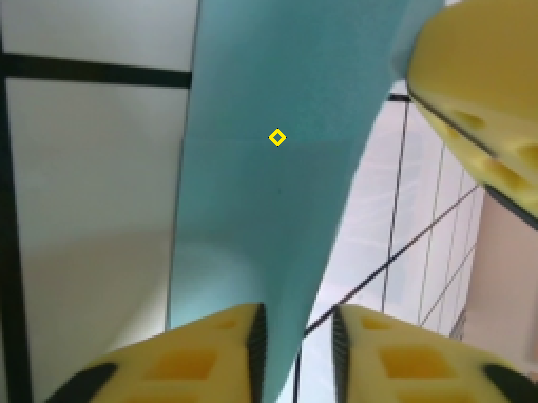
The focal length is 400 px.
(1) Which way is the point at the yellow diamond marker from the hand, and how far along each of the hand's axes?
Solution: left 7 mm, then up 30 mm, then forward 46 mm
